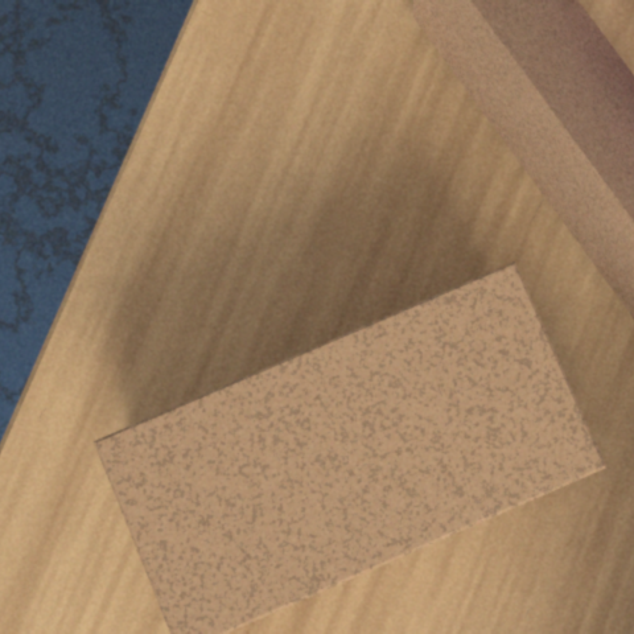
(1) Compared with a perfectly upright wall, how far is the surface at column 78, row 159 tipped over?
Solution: 90°
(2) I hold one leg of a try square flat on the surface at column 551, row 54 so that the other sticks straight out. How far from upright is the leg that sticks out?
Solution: 58°
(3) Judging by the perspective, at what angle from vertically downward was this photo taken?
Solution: 8°
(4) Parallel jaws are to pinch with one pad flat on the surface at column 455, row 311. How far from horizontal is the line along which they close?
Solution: 90°
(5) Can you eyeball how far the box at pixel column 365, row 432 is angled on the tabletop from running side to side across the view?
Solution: 23°
